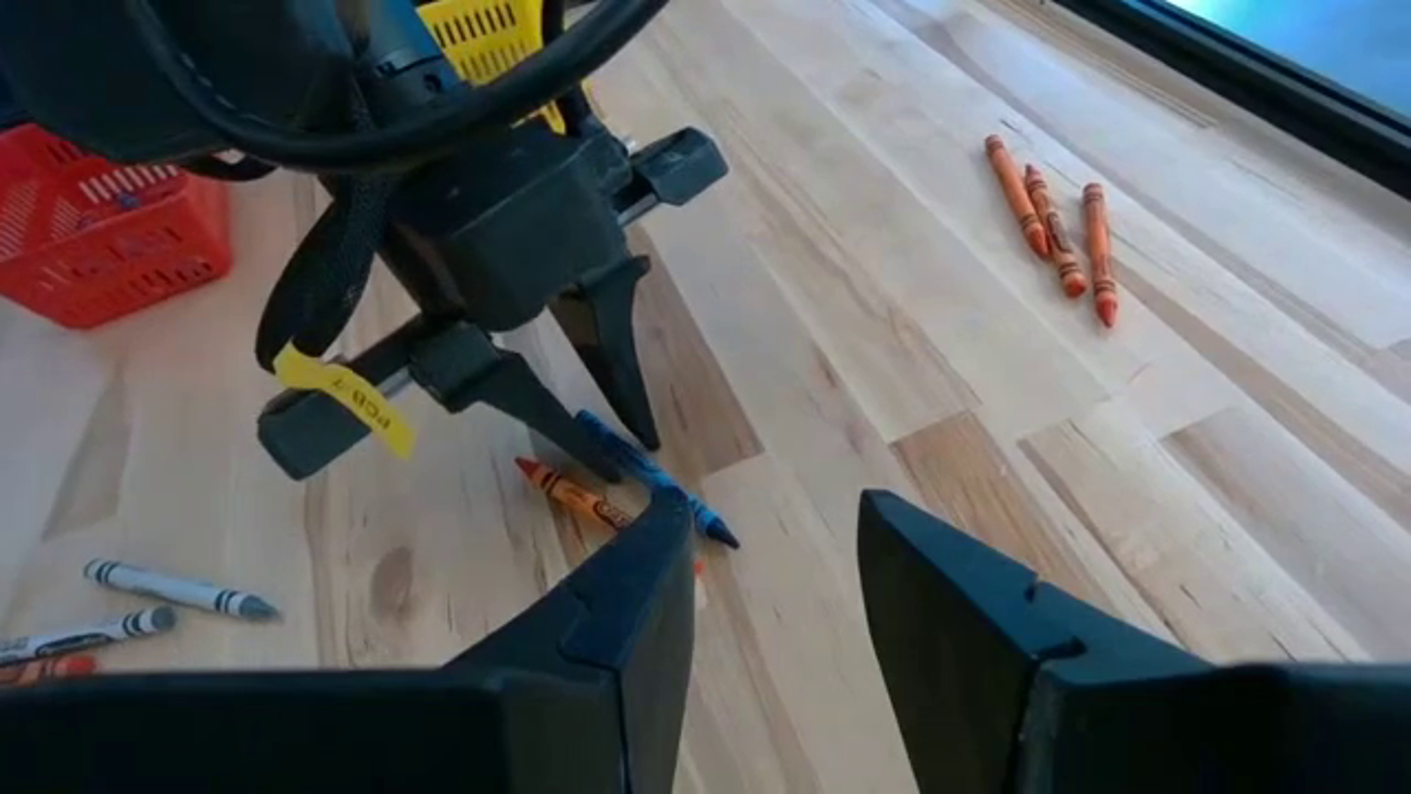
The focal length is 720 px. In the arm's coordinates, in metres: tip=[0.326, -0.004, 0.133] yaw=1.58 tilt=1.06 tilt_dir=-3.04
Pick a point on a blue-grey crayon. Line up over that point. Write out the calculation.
Blue-grey crayon: at (620, 451)
Where the gripper would land: (828, 755)
Offset right in the picture ≈ -0.073 m
Offset up in the picture ≈ 0.114 m
Picture right, in the arm's axes = (cos(yaw), sin(yaw)) = (cos(1.58), sin(1.58)) = (-0.009, 1.000)
Picture up, in the arm's axes = (-sin(yaw), cos(yaw)) = (-1.000, -0.009)
Move = offset right · picture right + offset up · picture up = -0.073 · (-0.009, 1.000) + 0.114 · (-1.000, -0.009) = (-0.113, -0.074) m
New position = tip + move = (0.326, -0.004) + (-0.113, -0.074) = (0.213, -0.078) m
Distance to move = √((-0.113)² + (-0.074)²) = 0.135 m
Lined up to begin with (within 0.02 m)? 0.135 ≥ 0.02, so no
